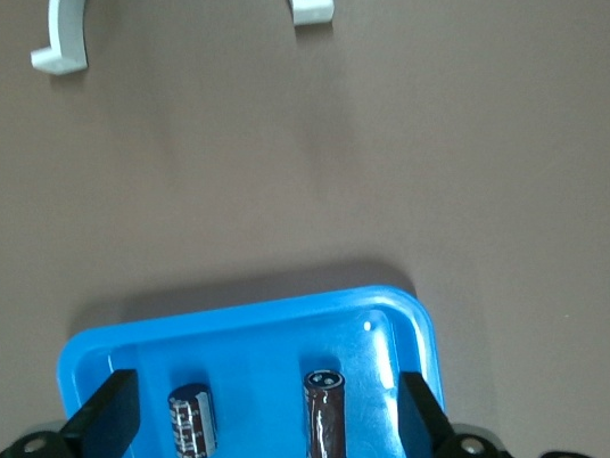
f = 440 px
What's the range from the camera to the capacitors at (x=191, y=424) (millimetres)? about 306 millimetres
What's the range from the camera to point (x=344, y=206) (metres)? about 0.311 metres
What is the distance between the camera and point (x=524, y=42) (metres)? about 0.291 metres
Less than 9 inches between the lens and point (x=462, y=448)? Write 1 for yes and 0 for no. 1
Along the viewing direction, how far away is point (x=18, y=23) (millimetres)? about 304 millimetres
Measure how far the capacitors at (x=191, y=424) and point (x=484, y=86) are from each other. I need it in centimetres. about 30.6 centimetres
